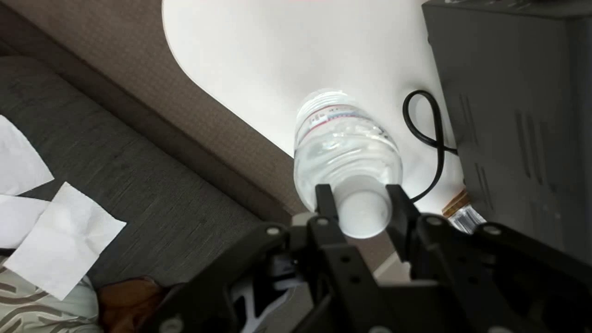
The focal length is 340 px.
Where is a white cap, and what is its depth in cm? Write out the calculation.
Position in the image: (362, 201)
Endpoints: (357, 176), (369, 237)
Apparent size = √((369 − 357)² + (237 − 176)²) = 62 px
Physical size ≈ 2.9 cm
Depth = focal length × physical size ÷ apparent size = 340 × 2.9 ÷ 62 = 15.9 cm
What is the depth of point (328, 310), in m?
0.086
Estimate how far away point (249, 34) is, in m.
0.338
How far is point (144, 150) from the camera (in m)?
0.806
